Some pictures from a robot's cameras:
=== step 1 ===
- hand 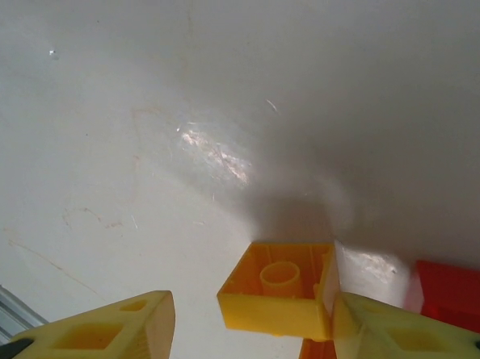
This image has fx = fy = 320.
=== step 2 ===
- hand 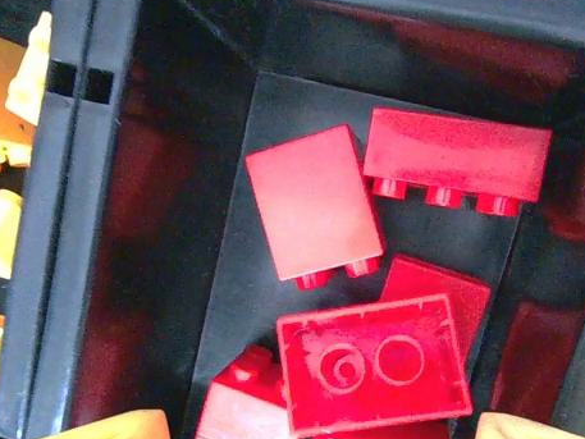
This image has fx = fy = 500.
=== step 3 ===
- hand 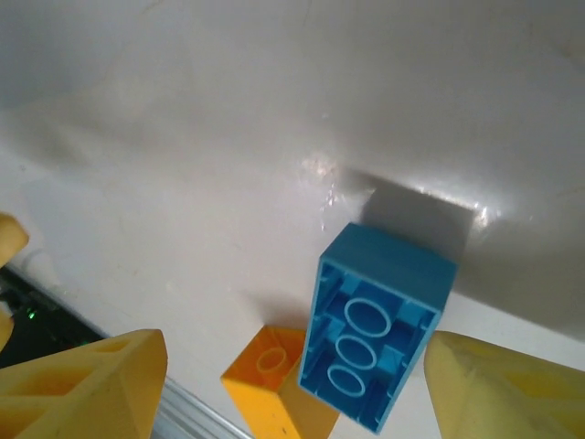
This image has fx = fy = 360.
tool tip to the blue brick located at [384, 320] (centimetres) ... 2.4
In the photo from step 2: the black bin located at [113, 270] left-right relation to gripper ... left
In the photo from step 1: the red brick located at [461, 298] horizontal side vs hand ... right
